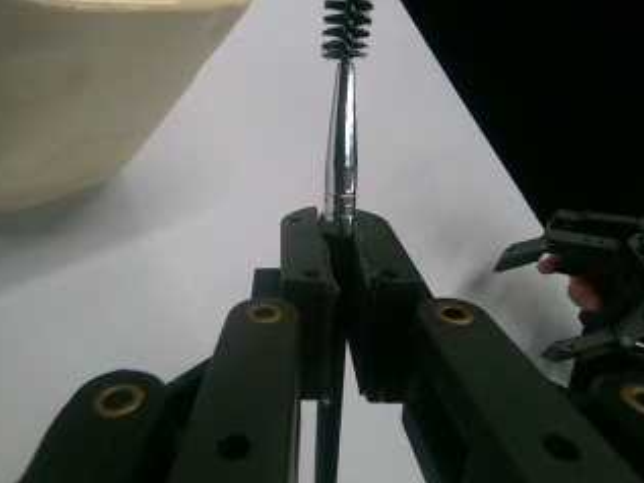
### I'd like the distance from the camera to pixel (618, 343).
306 mm

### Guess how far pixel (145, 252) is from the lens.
192 mm

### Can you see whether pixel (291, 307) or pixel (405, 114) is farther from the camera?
pixel (405, 114)

